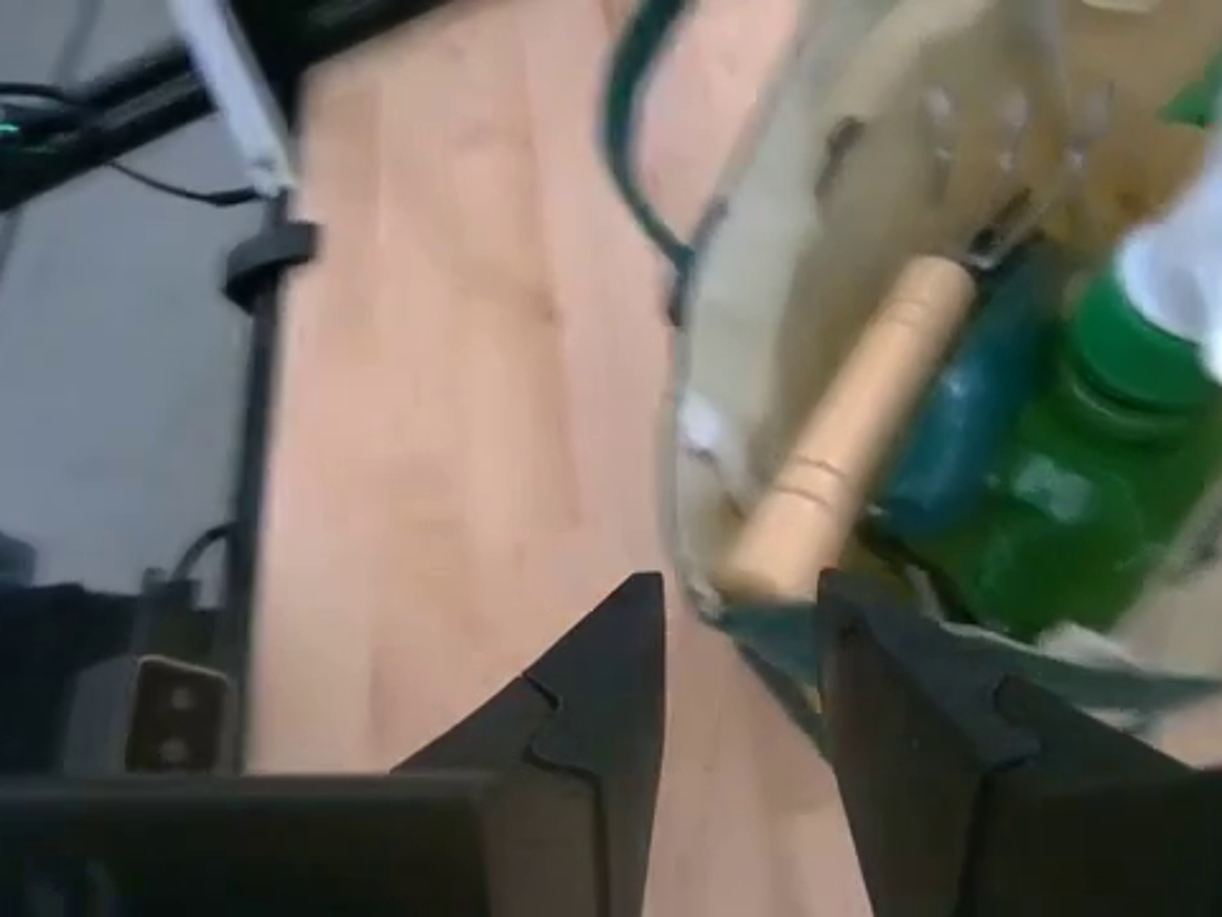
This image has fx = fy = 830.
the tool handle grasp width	16 mm.
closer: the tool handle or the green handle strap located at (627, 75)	The tool handle.
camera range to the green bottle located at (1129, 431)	164 mm.
